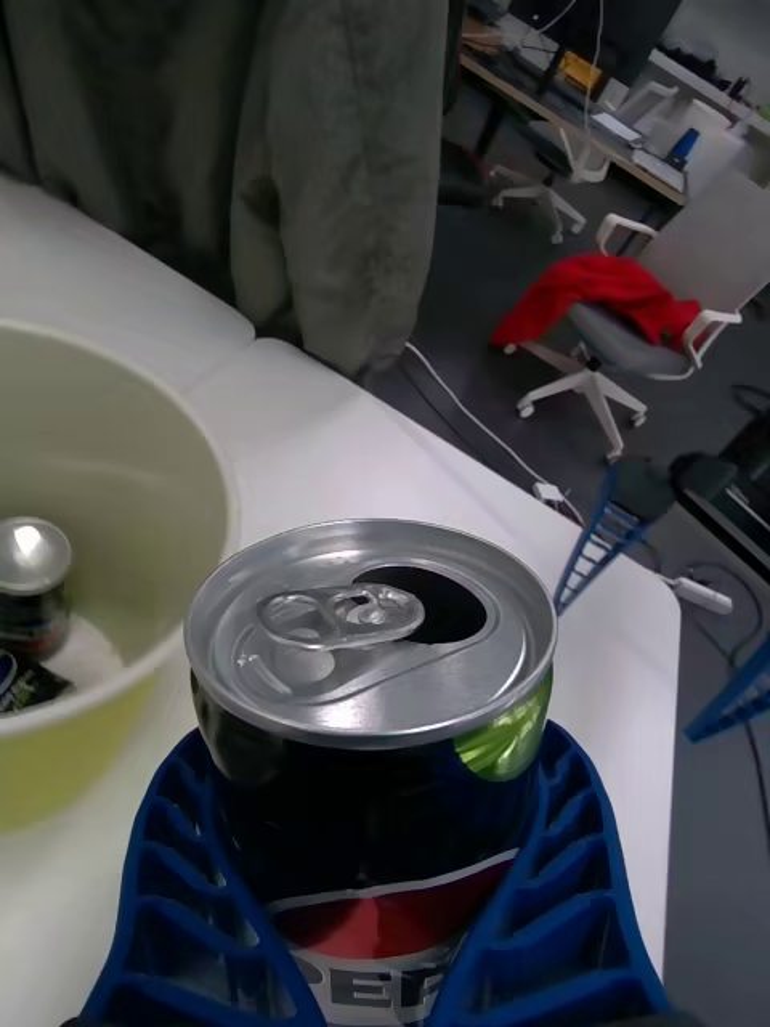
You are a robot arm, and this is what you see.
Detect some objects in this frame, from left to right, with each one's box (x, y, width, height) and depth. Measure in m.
- desk: [0, 180, 680, 847]; 0.669 m
- pale yellow bucket: [0, 324, 236, 506]; 0.346 m
- white power strip: [404, 342, 180, 184]; 2.176 m
- desk: [460, 53, 227, 154]; 2.569 m
- white office chair: [489, 111, 97, 133]; 3.490 m
- red cloth: [491, 254, 210, 96]; 2.152 m
- black monitor: [509, 0, 171, 88]; 2.621 m
- white office chair: [517, 172, 253, 290]; 2.108 m
- white power strip: [533, 481, 32, 23]; 2.167 m
- white power strip: [661, 576, 72, 39]; 2.065 m

